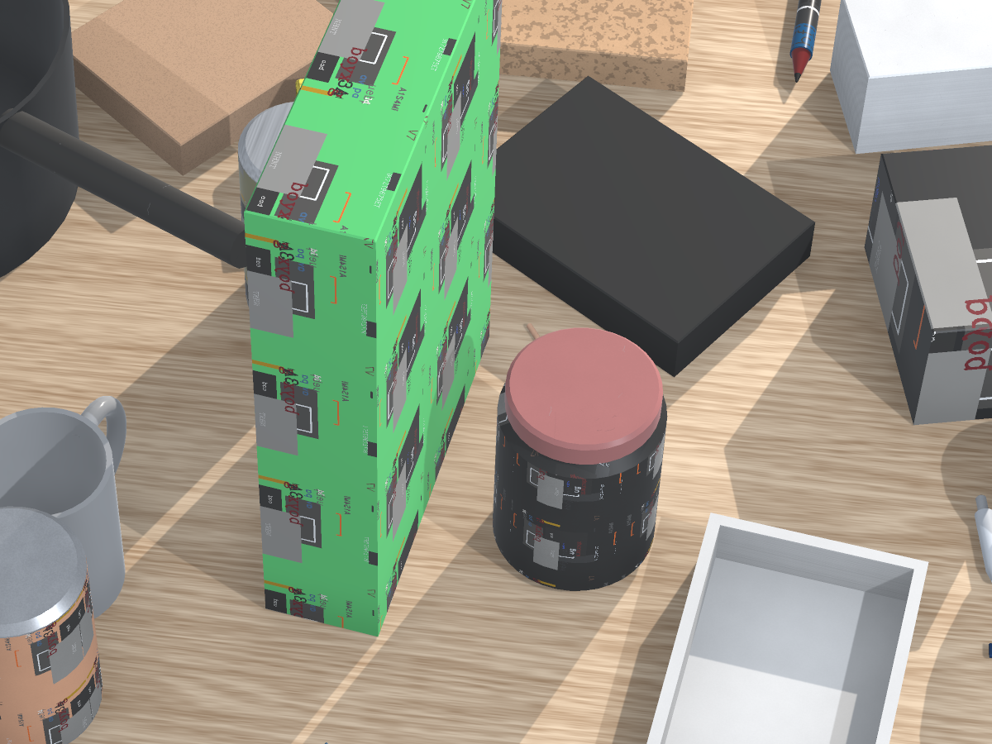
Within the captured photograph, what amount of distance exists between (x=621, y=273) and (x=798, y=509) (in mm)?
164

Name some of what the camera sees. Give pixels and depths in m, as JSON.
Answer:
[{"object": "box", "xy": [195, 68], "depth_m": 1.751}]

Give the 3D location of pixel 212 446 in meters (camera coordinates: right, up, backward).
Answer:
(-0.147, -0.039, -1.613)

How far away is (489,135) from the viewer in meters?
1.522

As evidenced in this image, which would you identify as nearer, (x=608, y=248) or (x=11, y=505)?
(x=11, y=505)

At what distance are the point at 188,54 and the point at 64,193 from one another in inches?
4.68

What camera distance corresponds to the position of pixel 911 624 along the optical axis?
59.68 inches

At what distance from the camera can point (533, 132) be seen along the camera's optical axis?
1720 millimetres

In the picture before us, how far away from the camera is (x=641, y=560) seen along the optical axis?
156.3cm

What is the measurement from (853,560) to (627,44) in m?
0.376

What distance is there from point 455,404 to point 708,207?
19.2cm

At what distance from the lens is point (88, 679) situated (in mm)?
1474

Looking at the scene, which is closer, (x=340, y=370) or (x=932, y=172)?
(x=340, y=370)

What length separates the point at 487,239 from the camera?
1586 millimetres

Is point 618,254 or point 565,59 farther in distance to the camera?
point 565,59

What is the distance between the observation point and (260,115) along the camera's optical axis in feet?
5.235

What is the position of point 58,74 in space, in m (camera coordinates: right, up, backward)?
(-0.231, 0.157, -1.632)

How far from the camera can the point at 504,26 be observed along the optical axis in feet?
5.834
